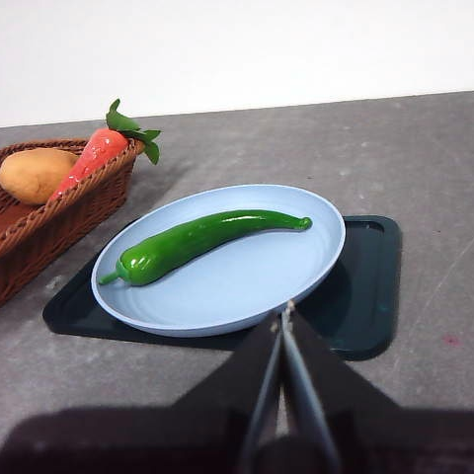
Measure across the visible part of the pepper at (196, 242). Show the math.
Real size ≈ 14.7 cm
Opposite edges: (113, 271), (282, 213)
Size in the image = √((282 - 113)² + (271 - 213)²) = 179 px
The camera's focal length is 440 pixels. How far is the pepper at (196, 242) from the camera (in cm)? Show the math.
Depth = focal length · real size / size in the image = 440 · 14.7 / 179 = 36.1 cm
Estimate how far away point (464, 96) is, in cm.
65.1
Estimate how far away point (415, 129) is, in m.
0.572
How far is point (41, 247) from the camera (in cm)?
39.1
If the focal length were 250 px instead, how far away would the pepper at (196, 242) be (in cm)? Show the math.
Depth = focal length · real size / size in the image = 250 · 14.7 / 179 = 20.5 cm
